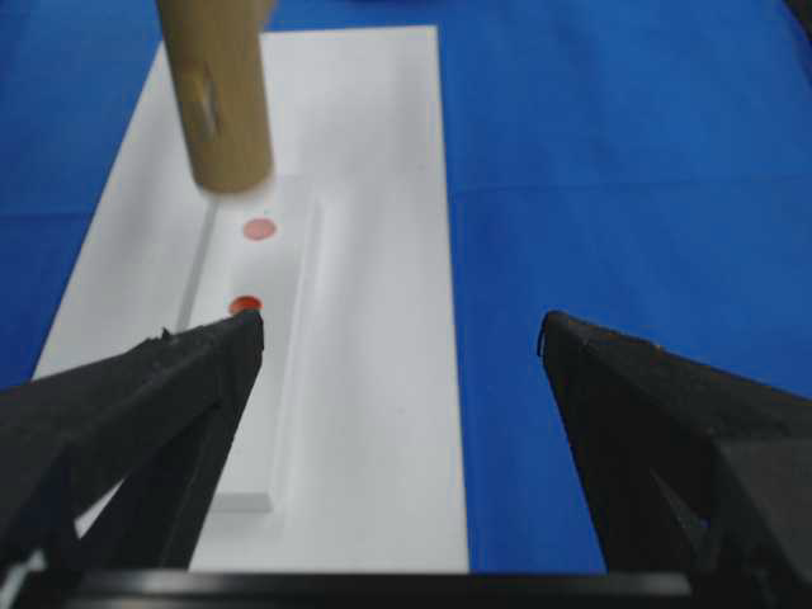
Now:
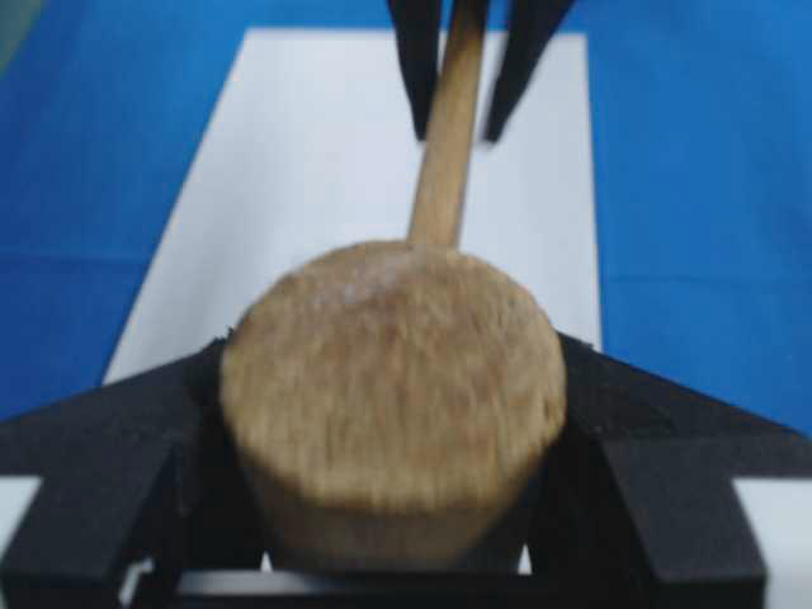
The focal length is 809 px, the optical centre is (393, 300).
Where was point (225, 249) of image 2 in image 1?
[154, 199]
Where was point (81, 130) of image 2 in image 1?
[25, 126]
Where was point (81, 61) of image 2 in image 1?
[20, 76]
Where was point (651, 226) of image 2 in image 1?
[490, 154]
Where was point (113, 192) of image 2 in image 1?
[57, 168]
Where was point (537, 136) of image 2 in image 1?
[399, 99]
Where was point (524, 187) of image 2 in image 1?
[390, 135]
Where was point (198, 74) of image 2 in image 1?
[121, 77]
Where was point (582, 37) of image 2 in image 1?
[435, 26]
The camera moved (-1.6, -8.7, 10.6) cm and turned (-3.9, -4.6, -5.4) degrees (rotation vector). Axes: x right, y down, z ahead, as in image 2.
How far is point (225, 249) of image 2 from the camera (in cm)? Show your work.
Match in image 1: (154, 199)
Lens distortion: small
Corrected for the turn = (154, 199) rotated by (3.9, 4.6, 5.4) degrees = (234, 126)
Disparity in y = 126 − 249 = -123 px
Pixels from centre = 126 − 300 = -174 px
Depth = (focal length × move down − pixels from centre × move ahead) / disparity = (809 × (-8.7) − (-174) × 10.6) / (-123) = (-7038.3 − (-1844.4)) / (-123) = -5193.9 / (-123) = 42.2 cm
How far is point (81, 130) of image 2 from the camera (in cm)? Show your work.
Match in image 1: (25, 126)
Lens distortion: small
Corrected for the turn = (25, 126) rotated by (3.9, 4.6, 5.4) degrees = (115, 43)
Disparity in y = 43 − 130 = -87 px
Pixels from centre = 43 − 300 = -257 px
Depth = (focal length × move down − pixels from centre × move ahead) / disparity = (809 × (-8.7) − (-257) × 10.6) / (-87) = (-7038.3 − (-2724.2)) / (-87) = -4314.1 / (-87) = 49.6 cm
